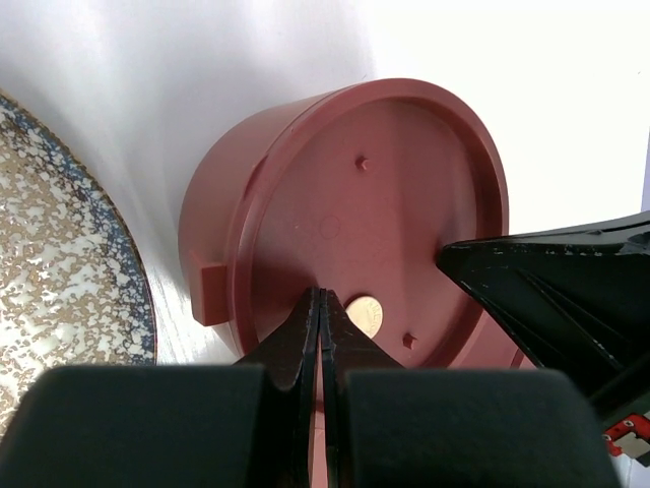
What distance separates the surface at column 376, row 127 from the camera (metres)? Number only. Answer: 0.150
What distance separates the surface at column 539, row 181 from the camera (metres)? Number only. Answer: 0.387
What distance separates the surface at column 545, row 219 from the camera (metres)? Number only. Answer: 0.406
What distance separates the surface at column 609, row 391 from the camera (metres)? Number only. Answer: 0.134
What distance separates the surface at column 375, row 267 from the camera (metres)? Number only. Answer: 0.165
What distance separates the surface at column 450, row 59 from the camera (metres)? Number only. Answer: 0.290
